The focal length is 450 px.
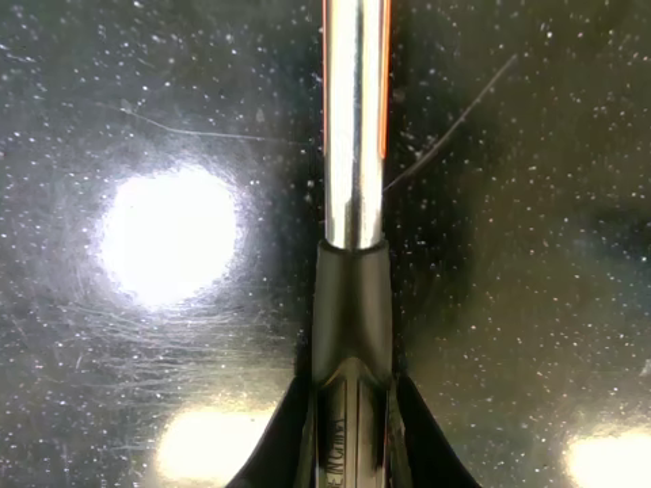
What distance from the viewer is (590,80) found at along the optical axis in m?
0.09

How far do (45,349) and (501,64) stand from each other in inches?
4.73

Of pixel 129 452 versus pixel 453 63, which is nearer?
pixel 453 63

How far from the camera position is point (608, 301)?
10.2cm

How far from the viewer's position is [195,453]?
0.12 m

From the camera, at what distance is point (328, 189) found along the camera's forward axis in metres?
0.09

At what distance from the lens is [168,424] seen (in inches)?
4.57

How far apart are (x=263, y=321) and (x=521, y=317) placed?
61mm

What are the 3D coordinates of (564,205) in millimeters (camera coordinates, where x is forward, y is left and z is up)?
(95, -53, 8)

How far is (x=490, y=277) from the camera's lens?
101 mm

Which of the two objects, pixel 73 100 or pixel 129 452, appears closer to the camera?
pixel 73 100

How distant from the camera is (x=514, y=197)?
0.310 ft

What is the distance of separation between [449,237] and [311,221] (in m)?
0.03

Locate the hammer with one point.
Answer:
(354,136)

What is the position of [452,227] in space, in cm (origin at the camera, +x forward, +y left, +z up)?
(9.7, -2.8, 0.4)

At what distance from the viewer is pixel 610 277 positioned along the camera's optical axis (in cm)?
10.0

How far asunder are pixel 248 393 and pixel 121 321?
3.5cm

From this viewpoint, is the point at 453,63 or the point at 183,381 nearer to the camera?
the point at 453,63
